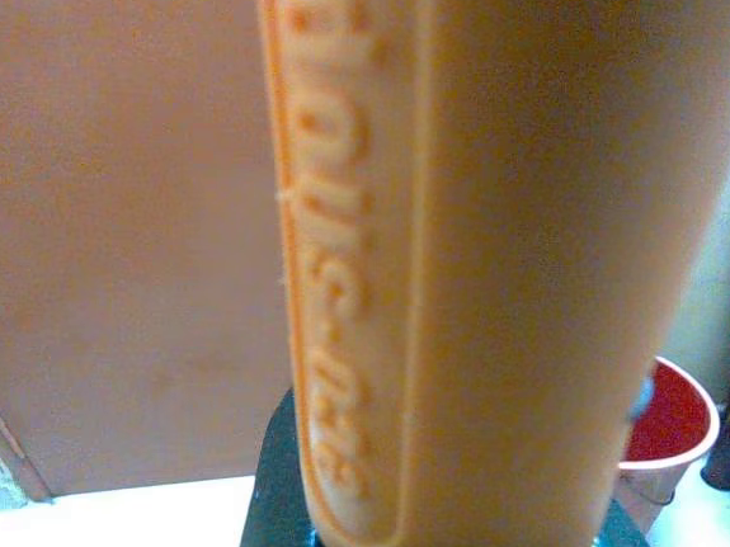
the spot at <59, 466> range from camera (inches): 37.8
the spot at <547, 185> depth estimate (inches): 1.9
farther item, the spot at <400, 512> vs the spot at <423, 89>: spot at <400, 512>
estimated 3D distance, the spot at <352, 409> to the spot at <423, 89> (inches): 1.6
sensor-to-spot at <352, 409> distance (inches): 2.6
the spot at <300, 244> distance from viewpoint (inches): 2.4
